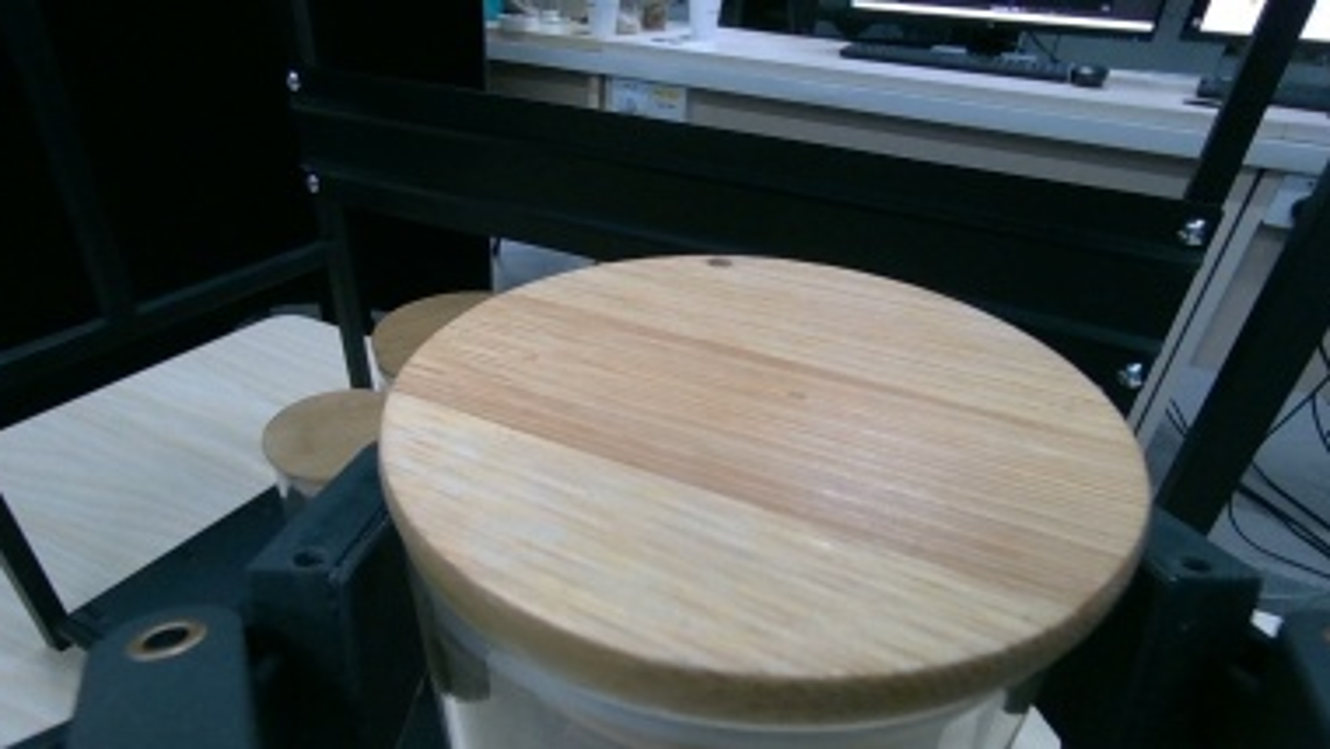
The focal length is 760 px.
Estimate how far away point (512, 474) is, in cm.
6.4
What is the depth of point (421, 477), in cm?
6.3
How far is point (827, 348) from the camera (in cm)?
8.2
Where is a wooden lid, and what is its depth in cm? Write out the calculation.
Pixel: (761, 456)
Edges: (386, 491), (1146, 491)
Apparent span = 1146 - 386 = 760 px
Real span ~ 6.4 cm
Distance from the camera = focal length * real span / apparent span = 760 * 6.4 / 760 = 6.4 cm
